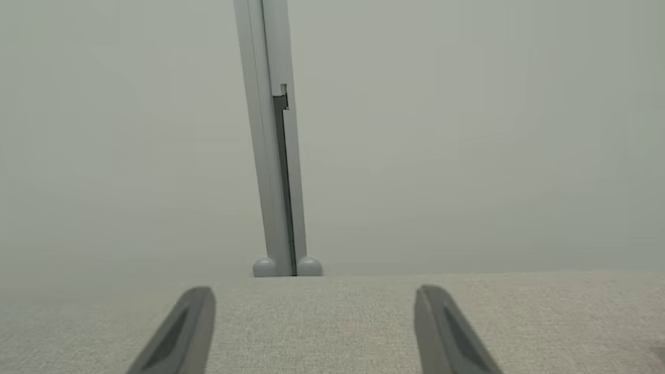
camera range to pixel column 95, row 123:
28.2 inches
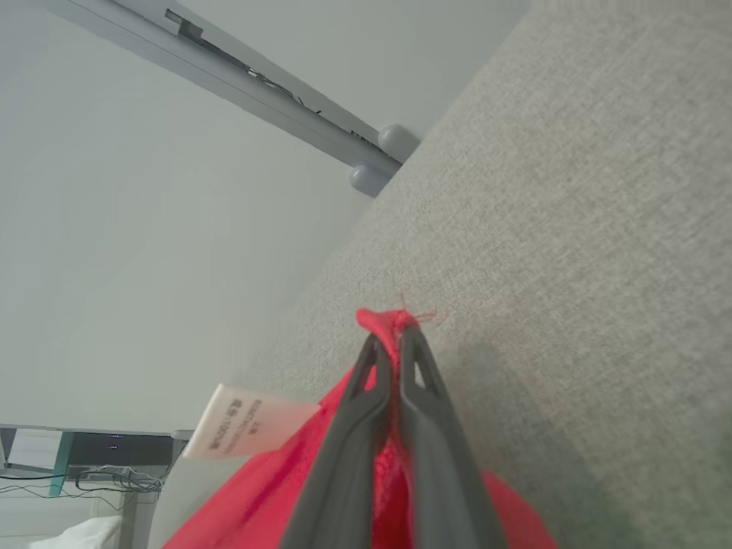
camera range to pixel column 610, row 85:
4.6 inches
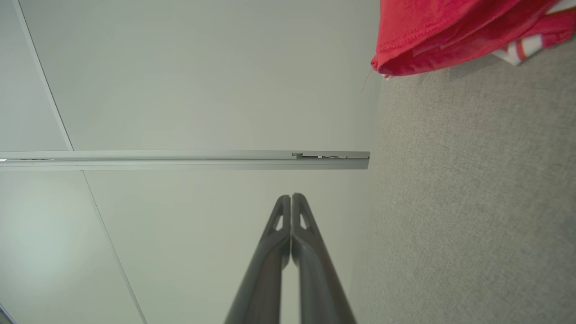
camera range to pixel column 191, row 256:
35.9 inches
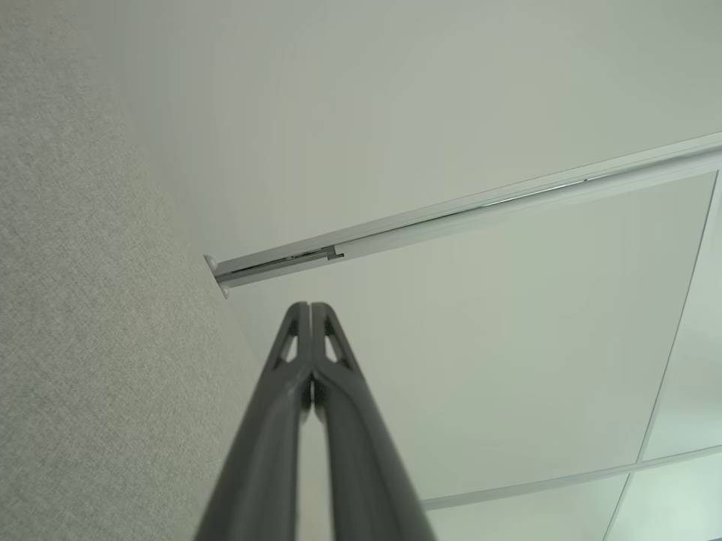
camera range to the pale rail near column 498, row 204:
30.2 inches
